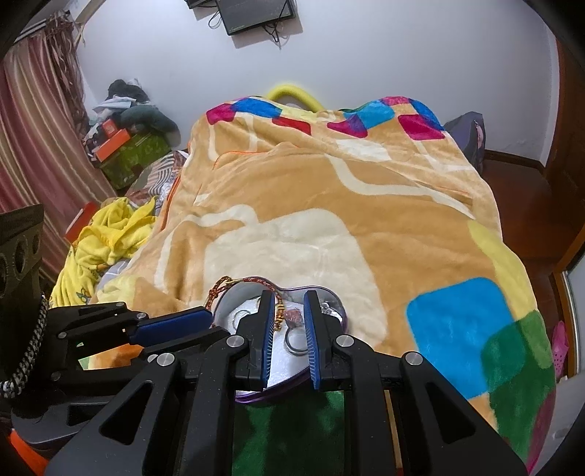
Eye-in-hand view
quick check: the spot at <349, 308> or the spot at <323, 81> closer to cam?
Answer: the spot at <349, 308>
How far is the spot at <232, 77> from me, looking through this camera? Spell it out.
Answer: one hundred eleven centimetres
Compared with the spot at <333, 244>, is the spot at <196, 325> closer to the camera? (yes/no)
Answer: yes
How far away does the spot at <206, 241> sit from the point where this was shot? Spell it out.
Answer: twenty-seven centimetres
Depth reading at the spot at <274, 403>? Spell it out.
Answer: thirteen centimetres
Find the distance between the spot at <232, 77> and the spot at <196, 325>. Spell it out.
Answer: one hundred forty-eight centimetres
